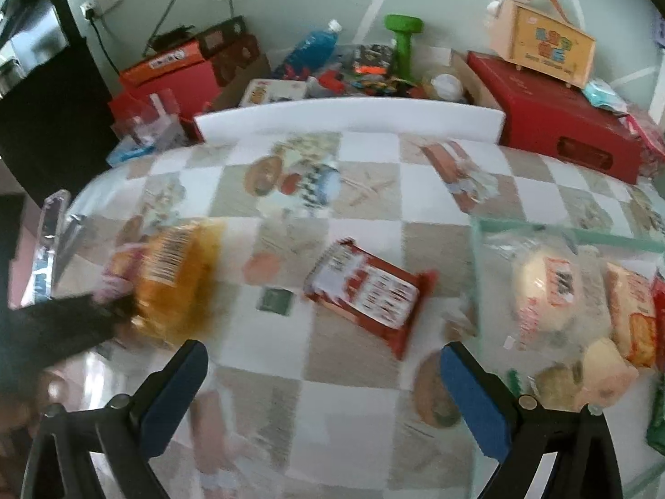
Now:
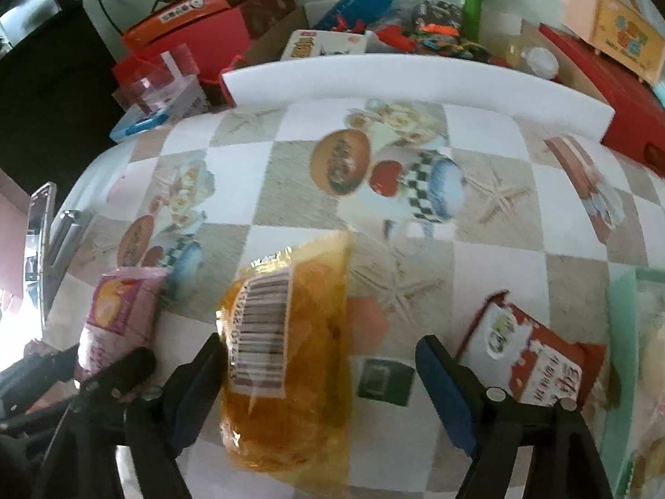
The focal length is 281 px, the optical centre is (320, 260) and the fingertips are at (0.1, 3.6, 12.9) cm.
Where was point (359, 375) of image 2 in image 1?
[257, 297]
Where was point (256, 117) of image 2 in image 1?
[215, 149]
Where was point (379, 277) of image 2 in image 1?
[277, 241]
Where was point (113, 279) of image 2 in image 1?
[125, 248]
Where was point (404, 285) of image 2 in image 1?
[293, 245]
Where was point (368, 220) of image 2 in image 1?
[274, 210]
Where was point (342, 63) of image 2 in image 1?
[275, 109]
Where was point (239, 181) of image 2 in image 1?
[201, 191]
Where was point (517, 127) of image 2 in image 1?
[398, 140]
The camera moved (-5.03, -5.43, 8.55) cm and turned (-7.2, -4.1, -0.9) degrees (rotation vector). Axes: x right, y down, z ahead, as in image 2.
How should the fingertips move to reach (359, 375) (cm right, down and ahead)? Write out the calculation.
Match in image 1: (257, 297)
Lens distortion: small
With the camera's turn undone = (257, 297) rotated by (7.2, 4.1, 0.9) degrees = (278, 260)
Shift in y = 260 - 375 = -115 px
Pixels from centre = 260 - 260 = 0 px
Depth = (focal length × move down - pixels from centre × move ahead) / shift = (281 × (-5.43) - 0 × 8.55) / (-115) = (-1525.83 - 0) / (-115) = -1525.83 / (-115) = 13.3 cm
Right of the camera ≈ 2.0 cm
Down from the camera ≈ 5.9 cm
From the fingertips = (right, down, depth) - fingertips = (2.0, 5.9, 13.3) - (0.1, 3.6, 12.9) = (1.9, 2.3, 0.4) cm
If I closed now, would that point be between the fingertips? no
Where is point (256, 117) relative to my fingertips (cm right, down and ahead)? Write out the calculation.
Match in image 1: (215, 149)
Lens distortion: too large to triangulate
Depth by eye ≈ 20.6 cm
Right of the camera ≈ -5.3 cm
Down from the camera ≈ -11.8 cm
From the fingertips = (right, down, depth) - fingertips = (-5.3, -11.8, 20.6) - (0.1, 3.6, 12.9) = (-5.4, -15.4, 7.7) cm
If I closed now, would that point be between the fingertips? no
